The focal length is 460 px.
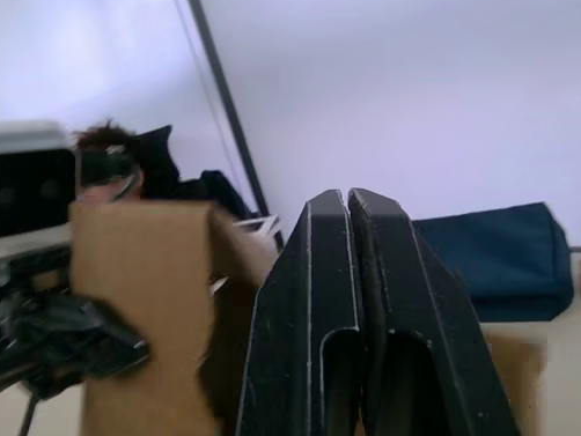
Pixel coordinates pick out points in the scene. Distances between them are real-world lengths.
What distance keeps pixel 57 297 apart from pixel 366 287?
0.164m

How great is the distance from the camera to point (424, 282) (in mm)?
67

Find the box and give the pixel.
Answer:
[146,301]

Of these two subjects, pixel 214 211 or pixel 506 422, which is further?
pixel 214 211

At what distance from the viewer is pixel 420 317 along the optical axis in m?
0.063

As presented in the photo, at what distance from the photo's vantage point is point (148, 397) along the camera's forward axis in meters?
0.158

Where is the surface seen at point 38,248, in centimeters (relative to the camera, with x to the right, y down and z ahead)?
(-11.4, 1.3, 20.9)

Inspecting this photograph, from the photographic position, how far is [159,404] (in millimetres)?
154

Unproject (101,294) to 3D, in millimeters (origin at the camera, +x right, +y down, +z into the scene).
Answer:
(-70, 28, 170)

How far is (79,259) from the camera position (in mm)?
179

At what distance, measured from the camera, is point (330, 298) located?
64mm

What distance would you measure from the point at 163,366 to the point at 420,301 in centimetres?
10.8

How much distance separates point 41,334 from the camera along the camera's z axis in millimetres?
186

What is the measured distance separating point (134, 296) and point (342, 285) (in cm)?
10.9

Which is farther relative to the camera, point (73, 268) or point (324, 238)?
point (73, 268)

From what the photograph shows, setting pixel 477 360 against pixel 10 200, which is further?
pixel 10 200

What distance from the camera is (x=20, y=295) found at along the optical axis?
200mm

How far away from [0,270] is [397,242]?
194 mm
